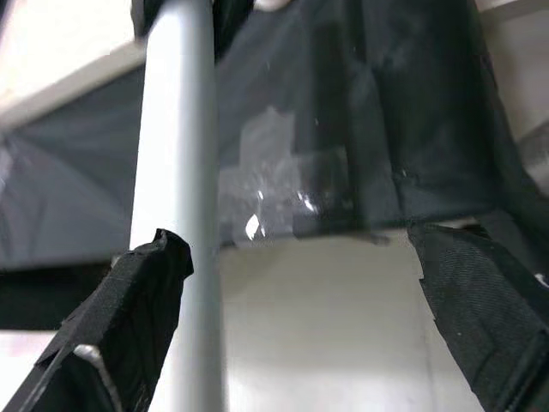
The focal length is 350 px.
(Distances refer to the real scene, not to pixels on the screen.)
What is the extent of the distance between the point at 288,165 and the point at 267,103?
89 millimetres

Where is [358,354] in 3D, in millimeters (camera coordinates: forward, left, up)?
(871, -190, -366)

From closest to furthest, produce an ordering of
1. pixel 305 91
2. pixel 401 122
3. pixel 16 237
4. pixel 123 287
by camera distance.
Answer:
pixel 123 287, pixel 401 122, pixel 305 91, pixel 16 237

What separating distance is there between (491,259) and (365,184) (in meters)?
0.23

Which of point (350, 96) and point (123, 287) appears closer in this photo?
point (123, 287)

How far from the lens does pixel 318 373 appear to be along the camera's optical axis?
35.41 inches

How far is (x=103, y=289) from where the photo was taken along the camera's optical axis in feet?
0.22

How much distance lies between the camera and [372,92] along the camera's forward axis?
12.75 inches

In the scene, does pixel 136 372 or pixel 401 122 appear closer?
pixel 136 372

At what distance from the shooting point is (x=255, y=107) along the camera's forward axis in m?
0.39

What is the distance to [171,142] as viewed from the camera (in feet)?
0.48

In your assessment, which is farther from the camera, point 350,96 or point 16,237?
point 16,237

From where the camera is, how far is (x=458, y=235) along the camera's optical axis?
8.2 centimetres

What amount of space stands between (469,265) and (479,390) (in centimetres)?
2.5

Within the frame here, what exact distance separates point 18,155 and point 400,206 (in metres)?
0.71

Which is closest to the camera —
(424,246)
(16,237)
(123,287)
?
(123,287)

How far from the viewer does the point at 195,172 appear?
145 millimetres

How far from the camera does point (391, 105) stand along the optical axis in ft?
1.01

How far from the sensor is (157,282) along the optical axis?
0.08 meters

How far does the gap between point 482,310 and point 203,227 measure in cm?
9.9

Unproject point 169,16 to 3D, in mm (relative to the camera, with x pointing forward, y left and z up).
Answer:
(167, 54, 92)

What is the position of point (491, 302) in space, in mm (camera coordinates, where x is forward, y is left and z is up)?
(70, -42, -19)
